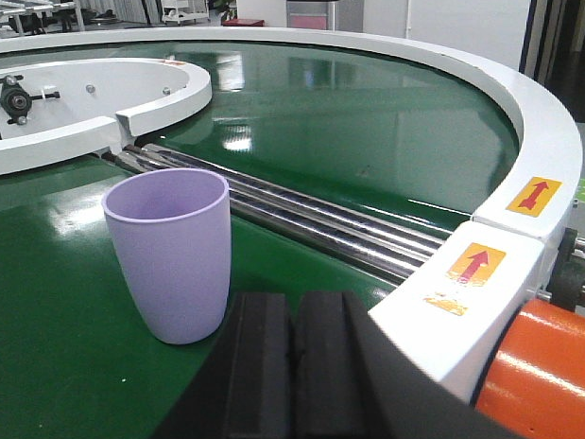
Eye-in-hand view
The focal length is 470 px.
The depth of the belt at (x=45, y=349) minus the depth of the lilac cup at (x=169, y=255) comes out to 5 cm.
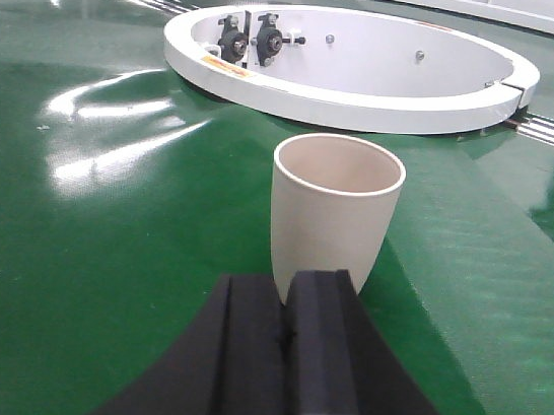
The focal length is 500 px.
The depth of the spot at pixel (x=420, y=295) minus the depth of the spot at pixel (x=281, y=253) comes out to 5 cm.
